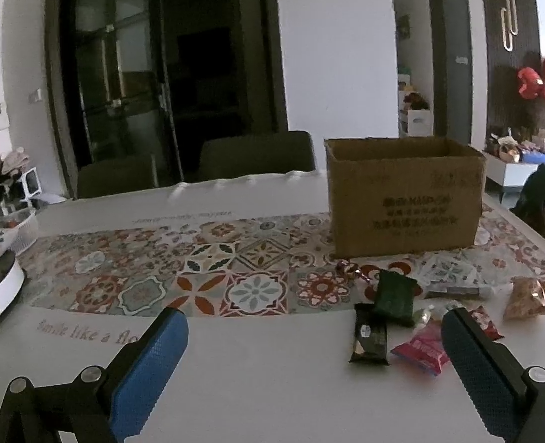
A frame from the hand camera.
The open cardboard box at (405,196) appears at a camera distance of 389 mm.
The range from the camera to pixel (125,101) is 1659 mm.
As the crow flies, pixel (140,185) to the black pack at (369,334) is 892 mm.
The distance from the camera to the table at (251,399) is 256 mm.
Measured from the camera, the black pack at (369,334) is 296 mm away.
